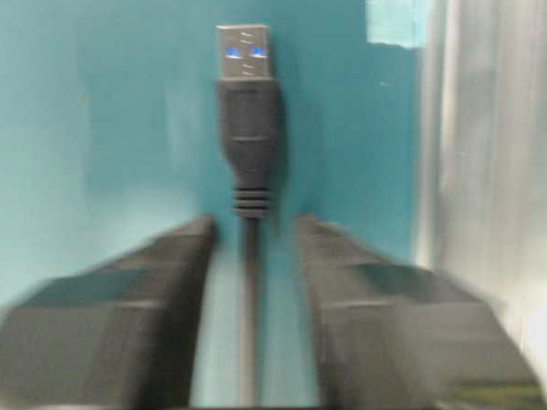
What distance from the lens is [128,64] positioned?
0.509ft

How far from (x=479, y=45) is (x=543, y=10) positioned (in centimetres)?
1.4

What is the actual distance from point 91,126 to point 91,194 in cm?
1.9

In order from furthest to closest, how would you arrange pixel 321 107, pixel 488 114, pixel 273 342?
pixel 273 342 > pixel 321 107 > pixel 488 114

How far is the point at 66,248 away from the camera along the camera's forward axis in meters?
0.172

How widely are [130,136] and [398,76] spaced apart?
0.072 metres

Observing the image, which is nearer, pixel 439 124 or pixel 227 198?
pixel 439 124

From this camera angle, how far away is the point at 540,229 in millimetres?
140

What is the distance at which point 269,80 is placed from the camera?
14.9 centimetres

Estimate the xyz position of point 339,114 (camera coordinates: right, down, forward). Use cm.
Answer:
(1.7, -2.4, 15.7)

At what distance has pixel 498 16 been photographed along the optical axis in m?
0.126

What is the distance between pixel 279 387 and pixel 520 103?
0.108m

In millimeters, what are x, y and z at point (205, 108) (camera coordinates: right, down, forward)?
(-18, -25, 158)

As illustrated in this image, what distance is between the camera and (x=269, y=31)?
0.151m

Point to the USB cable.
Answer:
(249, 122)

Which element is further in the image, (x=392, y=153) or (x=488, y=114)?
(x=392, y=153)

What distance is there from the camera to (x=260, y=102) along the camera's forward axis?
0.491 feet

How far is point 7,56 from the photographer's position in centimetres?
15.6
